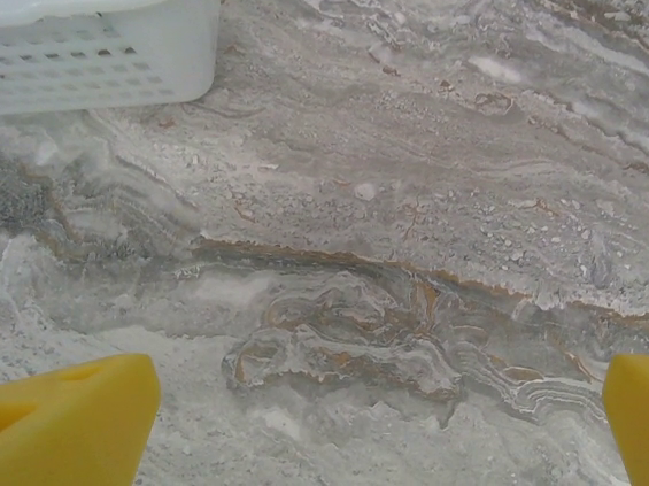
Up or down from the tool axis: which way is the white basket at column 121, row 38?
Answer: up
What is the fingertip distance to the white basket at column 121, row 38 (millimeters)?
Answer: 174 mm
